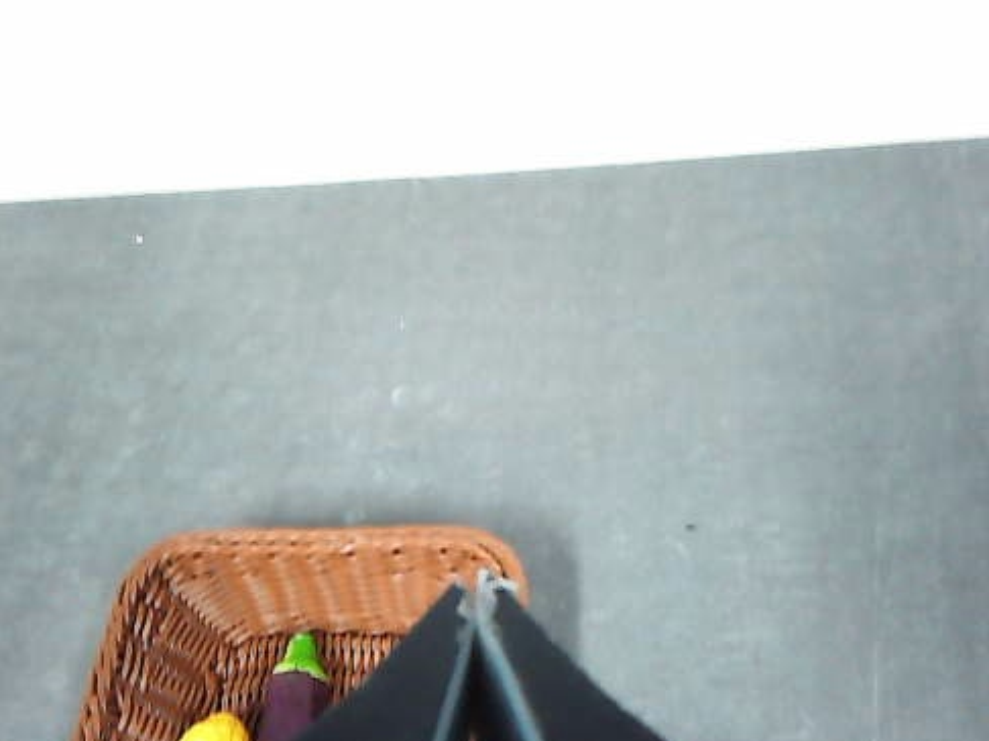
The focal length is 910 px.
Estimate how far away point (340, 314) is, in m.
0.60
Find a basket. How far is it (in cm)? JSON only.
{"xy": [210, 607], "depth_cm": 45.4}
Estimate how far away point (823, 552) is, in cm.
46.7
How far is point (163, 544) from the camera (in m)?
0.45
